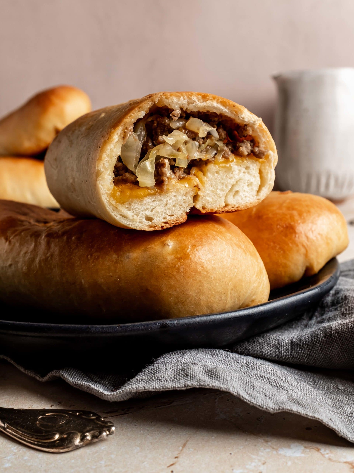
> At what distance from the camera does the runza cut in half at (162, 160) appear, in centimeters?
Around 29.4 centimeters
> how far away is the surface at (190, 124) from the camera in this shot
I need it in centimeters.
Around 29.9 centimeters
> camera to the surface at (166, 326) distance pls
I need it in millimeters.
Around 266 millimeters
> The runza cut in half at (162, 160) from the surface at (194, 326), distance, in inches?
Around 2.8 inches
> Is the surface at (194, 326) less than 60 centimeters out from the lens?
Yes
